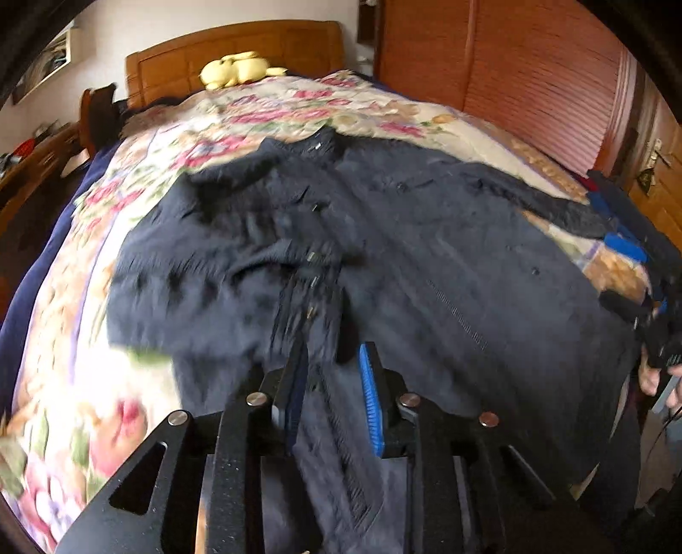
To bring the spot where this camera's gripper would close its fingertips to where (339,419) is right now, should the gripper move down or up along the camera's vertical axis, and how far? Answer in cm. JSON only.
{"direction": "down", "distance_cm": 5.8}

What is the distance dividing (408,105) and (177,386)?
99.2cm

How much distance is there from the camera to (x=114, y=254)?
29.8 cm

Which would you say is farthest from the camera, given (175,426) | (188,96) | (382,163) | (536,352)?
(188,96)

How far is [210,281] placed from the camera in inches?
9.26

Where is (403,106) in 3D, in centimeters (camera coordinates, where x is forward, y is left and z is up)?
(73.9, -24.5, 64.2)

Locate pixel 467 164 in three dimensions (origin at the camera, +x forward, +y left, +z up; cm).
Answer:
(43.6, -26.9, 25.0)

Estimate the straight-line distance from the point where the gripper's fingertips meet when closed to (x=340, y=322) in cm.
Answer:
9.4

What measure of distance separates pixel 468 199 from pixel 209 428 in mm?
453

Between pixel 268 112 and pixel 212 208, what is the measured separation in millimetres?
685

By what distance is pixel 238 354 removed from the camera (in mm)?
204

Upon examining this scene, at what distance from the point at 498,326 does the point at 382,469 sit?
0.17 m

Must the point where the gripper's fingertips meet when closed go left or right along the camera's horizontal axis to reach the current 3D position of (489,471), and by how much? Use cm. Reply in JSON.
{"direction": "right", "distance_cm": 4.0}

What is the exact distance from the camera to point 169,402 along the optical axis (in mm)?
183

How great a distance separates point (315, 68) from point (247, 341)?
1.77m

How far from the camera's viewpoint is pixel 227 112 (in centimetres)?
80.2

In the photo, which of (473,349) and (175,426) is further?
(473,349)

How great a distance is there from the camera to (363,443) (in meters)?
0.16

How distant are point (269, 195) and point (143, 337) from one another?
0.863 ft

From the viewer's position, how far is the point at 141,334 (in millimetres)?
197

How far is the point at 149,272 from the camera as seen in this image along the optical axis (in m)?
0.23

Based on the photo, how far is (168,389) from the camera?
19.1 cm

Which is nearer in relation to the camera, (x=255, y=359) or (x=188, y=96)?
(x=255, y=359)

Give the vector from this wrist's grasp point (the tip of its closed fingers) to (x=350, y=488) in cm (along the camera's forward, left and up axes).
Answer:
(0.3, -1.1, -9.4)

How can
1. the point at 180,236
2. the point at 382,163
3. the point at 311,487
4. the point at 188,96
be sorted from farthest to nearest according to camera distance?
the point at 188,96
the point at 382,163
the point at 180,236
the point at 311,487

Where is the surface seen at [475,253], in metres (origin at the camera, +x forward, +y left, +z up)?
(0.293, -0.177, 0.044)

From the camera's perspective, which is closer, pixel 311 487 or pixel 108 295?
pixel 311 487
